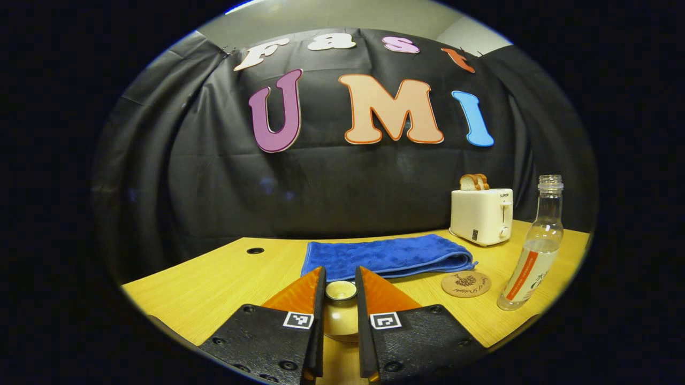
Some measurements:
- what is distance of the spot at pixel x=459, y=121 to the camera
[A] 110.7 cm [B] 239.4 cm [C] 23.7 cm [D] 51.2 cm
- [D] 51.2 cm
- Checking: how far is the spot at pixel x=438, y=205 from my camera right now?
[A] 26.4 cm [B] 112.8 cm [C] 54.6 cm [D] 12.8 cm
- [C] 54.6 cm
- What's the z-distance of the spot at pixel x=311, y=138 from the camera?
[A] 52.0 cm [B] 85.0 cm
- [A] 52.0 cm
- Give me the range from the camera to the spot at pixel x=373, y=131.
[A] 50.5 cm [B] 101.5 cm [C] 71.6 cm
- [A] 50.5 cm
